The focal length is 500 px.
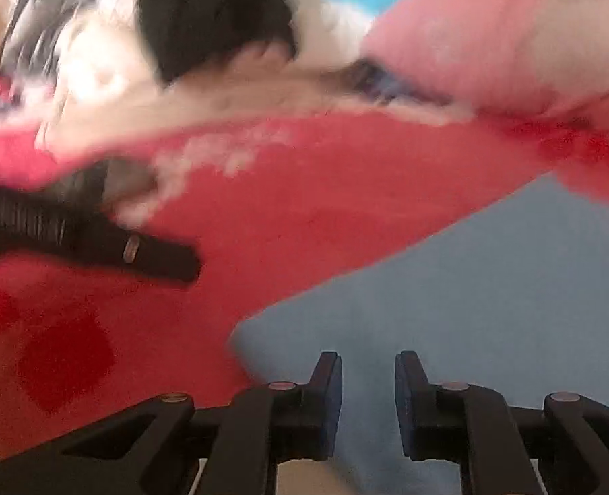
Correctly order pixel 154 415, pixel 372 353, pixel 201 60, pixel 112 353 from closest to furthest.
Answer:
pixel 154 415, pixel 372 353, pixel 112 353, pixel 201 60

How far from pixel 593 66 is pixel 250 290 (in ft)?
1.077

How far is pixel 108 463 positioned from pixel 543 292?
20.2 centimetres

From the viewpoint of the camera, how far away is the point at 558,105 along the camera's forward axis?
396 millimetres

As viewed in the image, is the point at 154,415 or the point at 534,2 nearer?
the point at 154,415

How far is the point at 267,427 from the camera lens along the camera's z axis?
0.263 ft

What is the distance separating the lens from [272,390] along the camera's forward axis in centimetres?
9.5

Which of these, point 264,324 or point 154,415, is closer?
point 154,415

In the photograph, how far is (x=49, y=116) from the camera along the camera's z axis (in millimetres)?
438

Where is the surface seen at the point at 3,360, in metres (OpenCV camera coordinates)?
(-0.138, 0.050, 0.195)

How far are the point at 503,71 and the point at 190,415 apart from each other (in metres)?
0.405

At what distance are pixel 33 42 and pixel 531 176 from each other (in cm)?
55.5

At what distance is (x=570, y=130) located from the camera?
41.1 cm

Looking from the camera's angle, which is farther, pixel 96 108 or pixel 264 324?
pixel 96 108

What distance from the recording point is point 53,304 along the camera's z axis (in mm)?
223

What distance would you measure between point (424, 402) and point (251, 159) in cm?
27.7

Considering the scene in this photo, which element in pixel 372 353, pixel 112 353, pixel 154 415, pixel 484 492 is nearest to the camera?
pixel 484 492

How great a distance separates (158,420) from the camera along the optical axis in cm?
8.1

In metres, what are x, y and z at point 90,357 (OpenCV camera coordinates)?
(-0.091, 0.046, 0.195)

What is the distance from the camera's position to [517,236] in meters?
0.253

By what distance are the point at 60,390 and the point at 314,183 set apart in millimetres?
197

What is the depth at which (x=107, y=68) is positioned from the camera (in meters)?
0.386

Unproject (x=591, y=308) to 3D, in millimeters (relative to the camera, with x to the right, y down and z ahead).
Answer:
(128, 28, 200)
